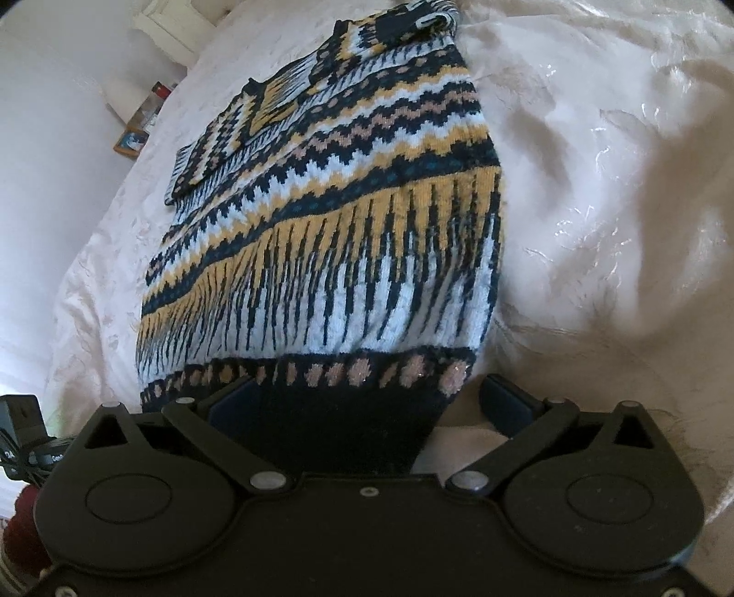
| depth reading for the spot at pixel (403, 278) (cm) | 15 |
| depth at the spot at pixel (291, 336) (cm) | 17 |
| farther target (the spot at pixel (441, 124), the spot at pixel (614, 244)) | spot at pixel (441, 124) |
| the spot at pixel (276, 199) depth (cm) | 23 |
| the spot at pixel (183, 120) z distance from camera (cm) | 63 |
